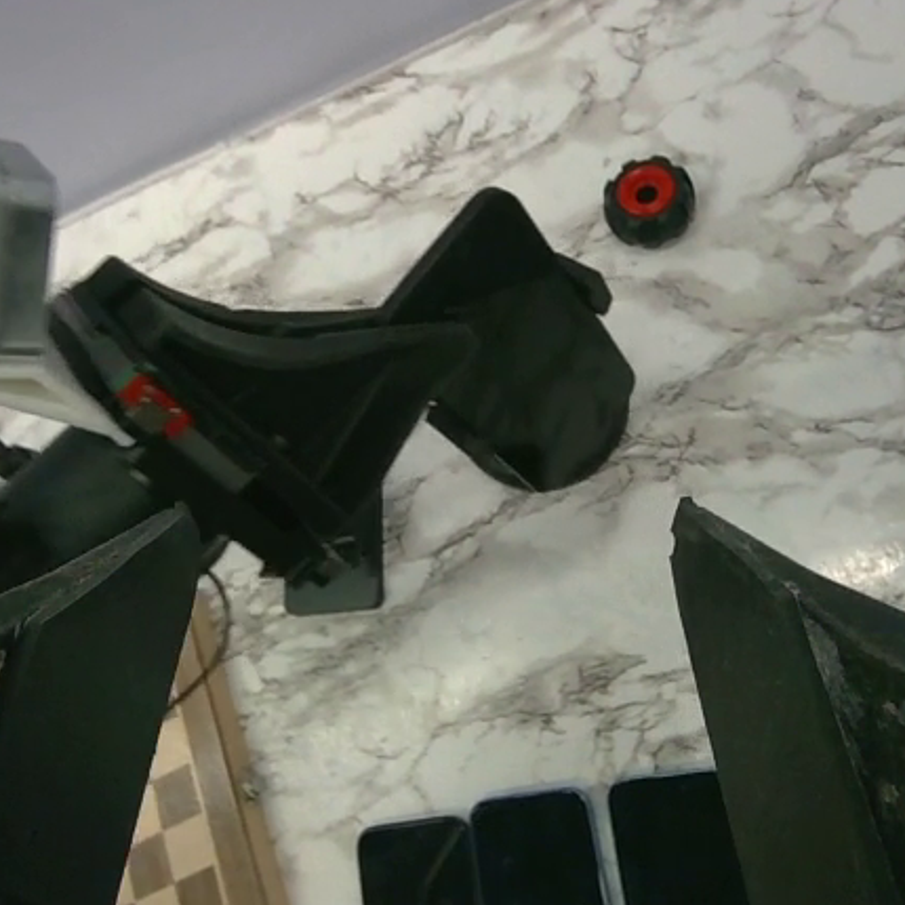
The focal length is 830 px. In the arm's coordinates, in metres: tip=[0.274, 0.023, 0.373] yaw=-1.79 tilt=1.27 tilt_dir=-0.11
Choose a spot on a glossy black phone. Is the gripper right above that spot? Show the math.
Glossy black phone: at (415, 866)
Where the gripper would land: (680, 674)
Gap right in the image ≈ -0.158 m
Gap up in the image ≈ -0.100 m
Image right, in the arm's axes = (cos(yaw), sin(yaw)) = (cos(-1.79), sin(-1.79)) = (-0.217, -0.976)
Image up, in the arm's axes = (-sin(yaw), cos(yaw)) = (0.976, -0.217)
Move = gap right · image right + gap up · image up = -0.158 · (-0.217, -0.976) + (-0.100) · (0.976, -0.217) = (-0.063, 0.176) m
New position = tip + move = (0.274, 0.023) + (-0.063, 0.176) = (0.211, 0.199) m
Length of the move = √((-0.063)² + 0.176²) = 0.187 m
Lined up (within 0.02 m)? 0.187 ≥ 0.02, so no
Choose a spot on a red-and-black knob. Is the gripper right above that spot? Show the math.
Red-and-black knob: at (651, 198)
Where the gripper would land: (680, 674)
Gap right in the image ≈ 0.016 m (measured in the arm's xy plane; from this camera angle, the point appears left of the landing spot)
Gap up in the image ≈ 0.296 m
Image right, in the arm's axes = (cos(yaw), sin(yaw)) = (cos(-1.79), sin(-1.79)) = (-0.217, -0.976)
Image up, in the arm's axes = (-sin(yaw), cos(yaw)) = (0.976, -0.217)
Move = gap right · image right + gap up · image up = 0.016 · (-0.217, -0.976) + 0.296 · (0.976, -0.217) = (0.285, -0.080) m
New position = tip + move = (0.274, 0.023) + (0.285, -0.080) = (0.559, -0.057) m
Length of the move = √(0.285² + (-0.080)²) = 0.296 m
Lined up (within 0.02 m)? 0.296 ≥ 0.02, so no
